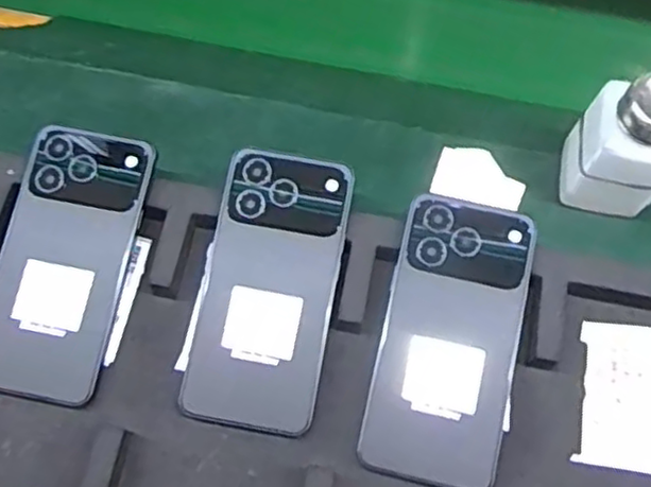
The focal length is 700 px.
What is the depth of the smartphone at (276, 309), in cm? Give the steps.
Edges: (291, 155), (240, 427)
True span across the view ≈ 16.3 cm
Span in the image = √((291 - 240)² + (427 - 155)²) = 277 px
Distance = focal length × true span / span in the image = 700 × 16.3 / 277 = 41.2 cm
